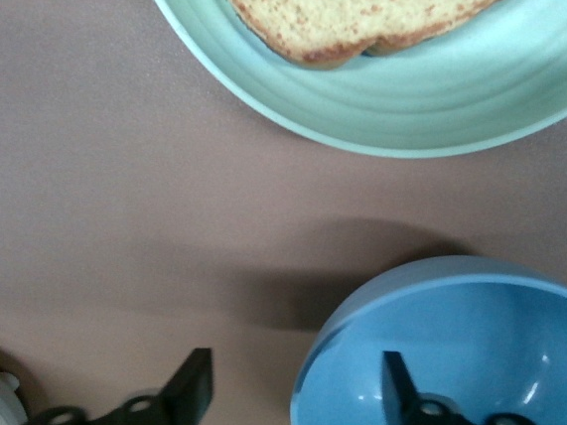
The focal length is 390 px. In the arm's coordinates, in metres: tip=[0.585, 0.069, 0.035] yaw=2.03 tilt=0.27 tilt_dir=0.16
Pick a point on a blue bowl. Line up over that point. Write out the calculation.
Blue bowl: at (491, 336)
Spot straight below the gripper: (296, 379)
Offset right in the image: about 0.092 m
Offset up in the image: about 0.000 m
Image right, in the arm's axes = (cos(yaw), sin(yaw)) = (cos(2.03), sin(2.03)) = (-0.443, 0.896)
Image up, in the arm's axes = (-sin(yaw), cos(yaw)) = (-0.896, -0.443)
Move = offset right * image right + offset up * image up = 0.092 * (-0.443, 0.896) + 0.000 * (-0.896, -0.443) = (-0.041, 0.082) m
Goal = tip + move = (0.585, 0.069) + (-0.041, 0.082) = (0.544, 0.151) m
Length of the move = sqrt((-0.041)^2 + 0.082^2) = 0.092 m
Already lined up (within 0.02 m)? 0.092 >= 0.02, so no
